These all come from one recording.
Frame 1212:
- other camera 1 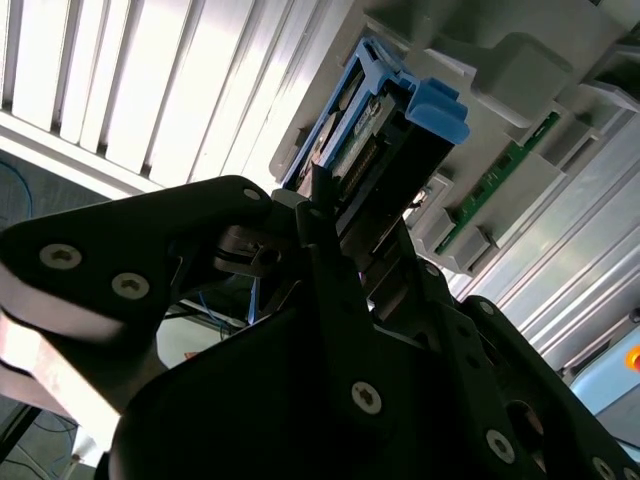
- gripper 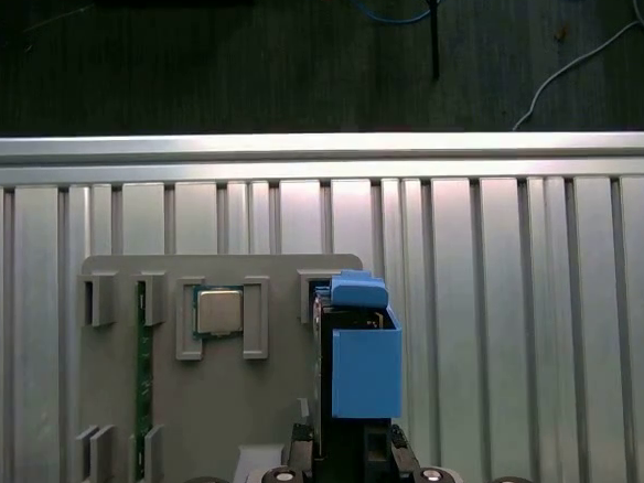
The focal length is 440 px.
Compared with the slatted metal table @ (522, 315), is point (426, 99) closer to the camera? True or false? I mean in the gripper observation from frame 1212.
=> false
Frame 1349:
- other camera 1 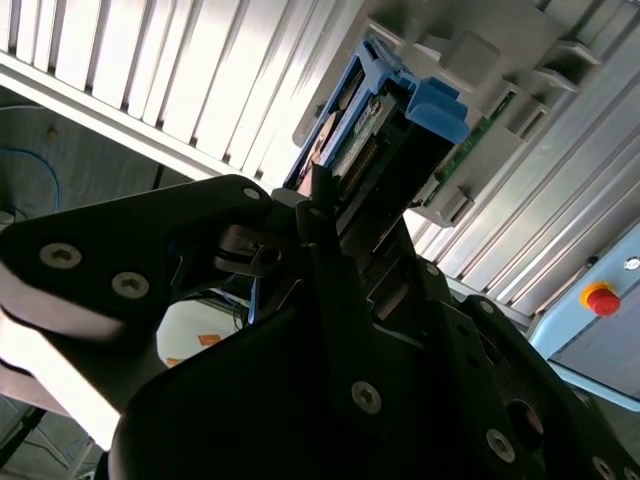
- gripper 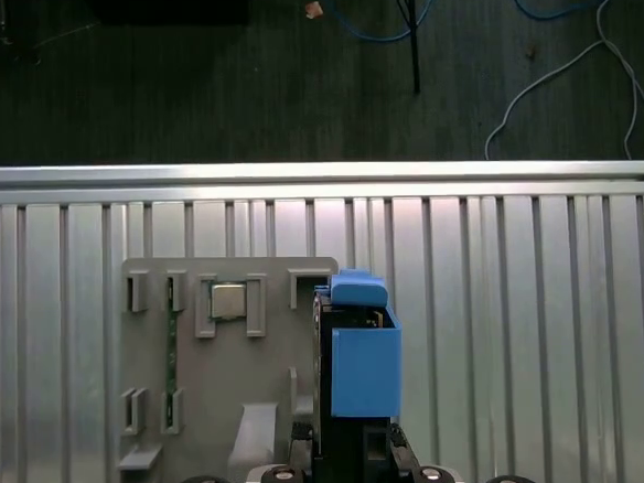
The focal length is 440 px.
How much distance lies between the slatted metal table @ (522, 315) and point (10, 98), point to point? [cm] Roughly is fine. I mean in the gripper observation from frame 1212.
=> 130
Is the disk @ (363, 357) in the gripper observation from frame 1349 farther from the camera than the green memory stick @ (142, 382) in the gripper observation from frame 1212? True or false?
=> false
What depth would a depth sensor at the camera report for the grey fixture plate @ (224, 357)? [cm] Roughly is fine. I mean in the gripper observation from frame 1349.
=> 41
